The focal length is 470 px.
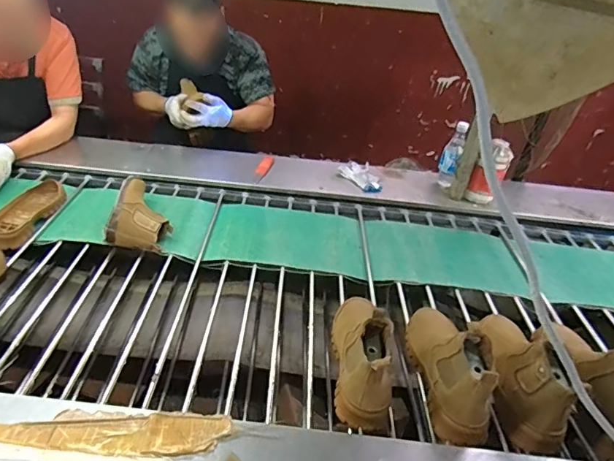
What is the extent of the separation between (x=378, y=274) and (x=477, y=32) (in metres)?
0.846

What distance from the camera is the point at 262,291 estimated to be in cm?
148.6

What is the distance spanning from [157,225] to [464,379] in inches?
30.36

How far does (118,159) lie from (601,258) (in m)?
1.470

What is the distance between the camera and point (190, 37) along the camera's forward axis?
150.1 centimetres

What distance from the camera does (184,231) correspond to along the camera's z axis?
1.222 metres

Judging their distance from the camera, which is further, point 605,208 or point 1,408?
point 605,208

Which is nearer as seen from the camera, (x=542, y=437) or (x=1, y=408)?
(x=1, y=408)

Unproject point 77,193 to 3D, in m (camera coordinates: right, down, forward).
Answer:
(-0.655, -0.106, 1.286)

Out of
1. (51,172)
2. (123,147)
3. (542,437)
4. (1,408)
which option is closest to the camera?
(1,408)

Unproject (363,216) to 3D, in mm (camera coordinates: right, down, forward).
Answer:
(166, -41, 1419)

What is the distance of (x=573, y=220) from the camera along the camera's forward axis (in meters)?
1.488

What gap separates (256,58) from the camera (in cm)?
171.8

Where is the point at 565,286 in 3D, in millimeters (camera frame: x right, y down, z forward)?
(646, 140, 1247)

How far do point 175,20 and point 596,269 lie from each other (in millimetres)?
1421

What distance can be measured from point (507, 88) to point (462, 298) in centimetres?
84.1

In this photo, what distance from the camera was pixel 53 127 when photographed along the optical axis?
138.5 centimetres

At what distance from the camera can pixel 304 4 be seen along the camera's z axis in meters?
2.470

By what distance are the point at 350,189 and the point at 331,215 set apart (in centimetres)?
14.2

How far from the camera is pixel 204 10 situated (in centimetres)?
147.5

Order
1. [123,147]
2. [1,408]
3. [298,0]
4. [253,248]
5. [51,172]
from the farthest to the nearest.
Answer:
[298,0] → [123,147] → [51,172] → [253,248] → [1,408]

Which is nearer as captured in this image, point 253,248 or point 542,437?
point 542,437

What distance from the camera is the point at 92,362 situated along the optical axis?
3.943 ft
